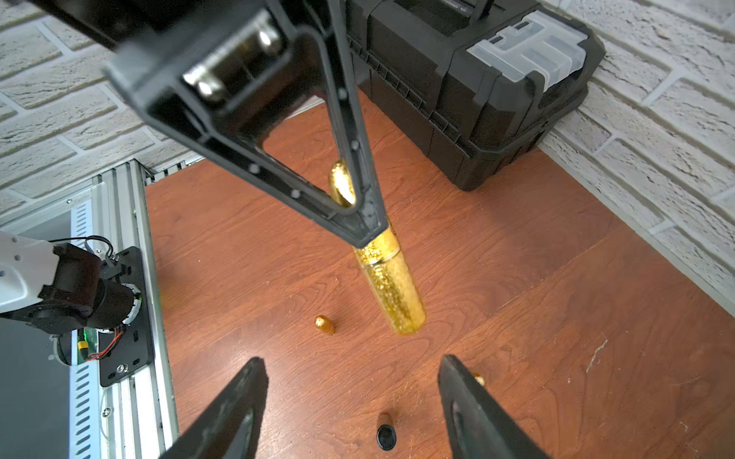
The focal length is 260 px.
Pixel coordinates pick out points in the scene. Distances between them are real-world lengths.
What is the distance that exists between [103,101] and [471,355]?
73.3 centimetres

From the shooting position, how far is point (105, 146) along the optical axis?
521mm

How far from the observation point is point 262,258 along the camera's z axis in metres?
0.43

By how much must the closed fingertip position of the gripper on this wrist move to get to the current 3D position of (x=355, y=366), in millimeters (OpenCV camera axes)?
(-2, 127, 256)

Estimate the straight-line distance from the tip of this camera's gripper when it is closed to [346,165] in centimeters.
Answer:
7.2

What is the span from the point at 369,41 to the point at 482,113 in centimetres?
26.9

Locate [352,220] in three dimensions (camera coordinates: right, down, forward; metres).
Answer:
(-0.002, -0.002, 0.098)

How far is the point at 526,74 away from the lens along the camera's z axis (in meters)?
0.30

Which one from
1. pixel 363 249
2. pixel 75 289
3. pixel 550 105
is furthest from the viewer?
pixel 550 105

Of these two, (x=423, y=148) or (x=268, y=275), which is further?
(x=423, y=148)

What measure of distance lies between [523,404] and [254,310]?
0.38 meters

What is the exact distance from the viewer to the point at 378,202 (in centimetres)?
9.5

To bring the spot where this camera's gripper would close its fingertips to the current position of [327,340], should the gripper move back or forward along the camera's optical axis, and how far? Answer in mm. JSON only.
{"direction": "forward", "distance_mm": 274}

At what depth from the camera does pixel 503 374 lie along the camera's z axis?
0.33m

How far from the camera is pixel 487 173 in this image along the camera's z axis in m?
0.41

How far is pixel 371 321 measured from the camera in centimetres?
37.4

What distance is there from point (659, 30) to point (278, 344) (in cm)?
61.6

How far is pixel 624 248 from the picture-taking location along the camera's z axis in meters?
0.39

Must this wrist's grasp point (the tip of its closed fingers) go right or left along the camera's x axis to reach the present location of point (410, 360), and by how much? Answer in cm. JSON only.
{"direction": "right", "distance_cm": 7.2}

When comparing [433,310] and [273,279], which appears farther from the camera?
[273,279]

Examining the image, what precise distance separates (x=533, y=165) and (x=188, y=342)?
63.2 cm

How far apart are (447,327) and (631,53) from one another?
1.386ft

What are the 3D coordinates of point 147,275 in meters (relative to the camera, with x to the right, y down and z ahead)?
(-0.351, 0.077, 0.432)

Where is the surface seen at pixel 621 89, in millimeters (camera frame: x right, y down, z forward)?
(378, -183, 367)

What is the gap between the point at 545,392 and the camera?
12.57 inches

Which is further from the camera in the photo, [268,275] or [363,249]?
[268,275]

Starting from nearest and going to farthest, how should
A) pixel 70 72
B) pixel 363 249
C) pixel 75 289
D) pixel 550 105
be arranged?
1. pixel 363 249
2. pixel 75 289
3. pixel 550 105
4. pixel 70 72
